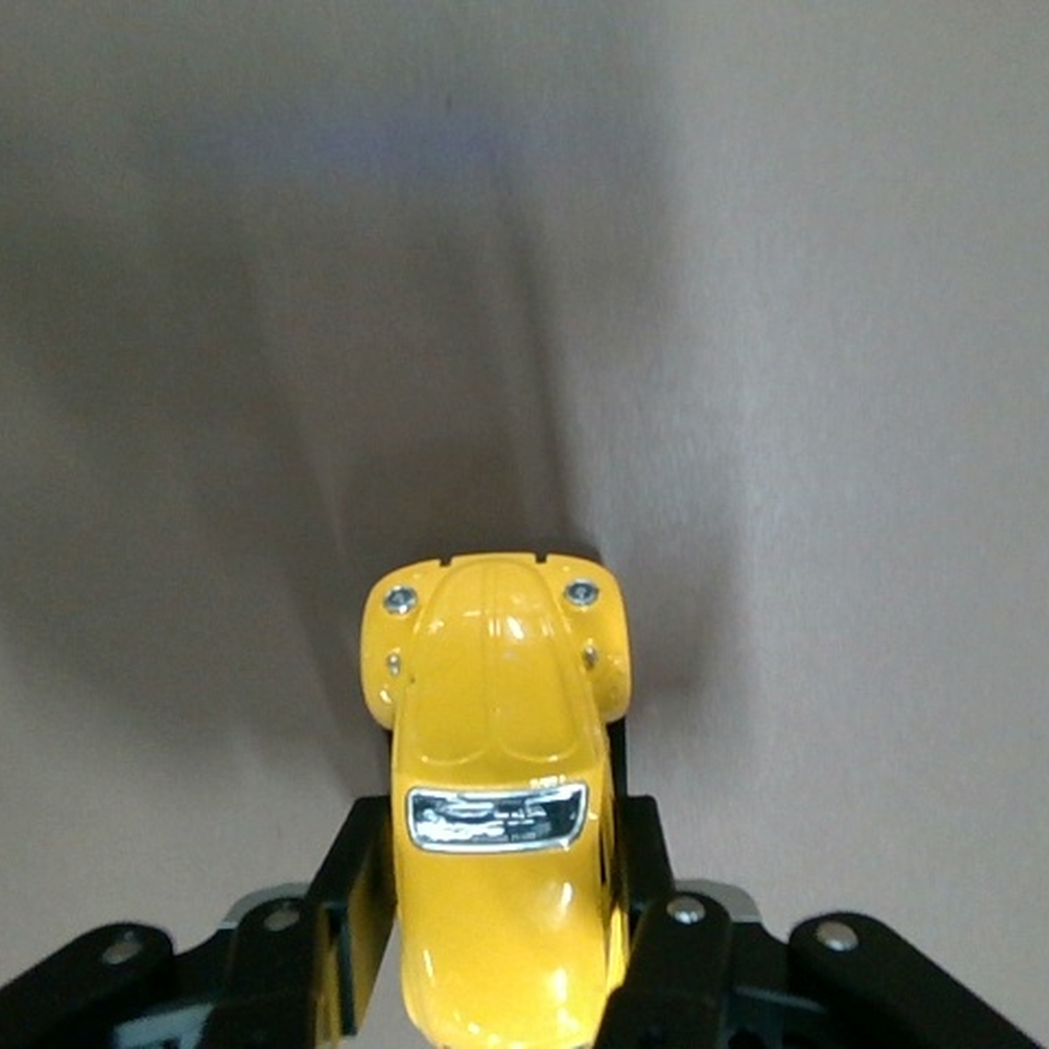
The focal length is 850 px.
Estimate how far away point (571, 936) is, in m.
0.123
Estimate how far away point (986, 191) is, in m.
0.144
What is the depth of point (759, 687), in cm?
16.3
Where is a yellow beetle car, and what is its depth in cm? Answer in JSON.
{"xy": [497, 654], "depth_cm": 13.1}
